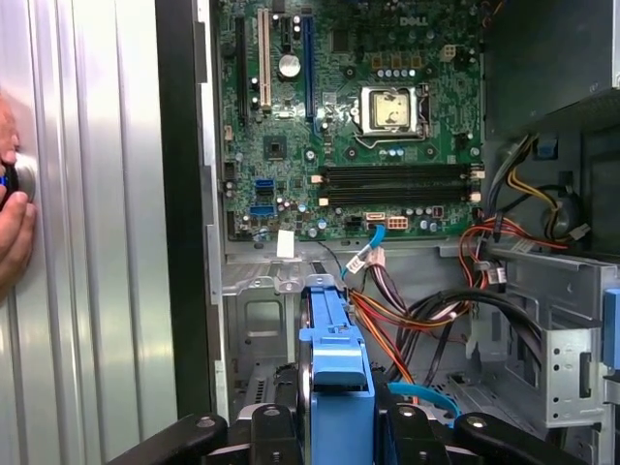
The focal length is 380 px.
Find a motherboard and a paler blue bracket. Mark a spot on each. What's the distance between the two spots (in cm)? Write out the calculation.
Motherboard: at (352, 118), depth: about 35.5 cm
Paler blue bracket: at (343, 389), depth: about 12.7 cm
Offset across the image: about 16.3 cm
Depth offset = 35.5 - 12.7 = 22.8 cm
Straight-line distance = sqrt(offset across the image^2 + depth offset^2) = sqrt(16.3^2 + 22.8^2) = 28.0 cm
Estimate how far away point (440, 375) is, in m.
0.388
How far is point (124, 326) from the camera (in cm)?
37.7
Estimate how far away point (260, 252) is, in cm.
36.3
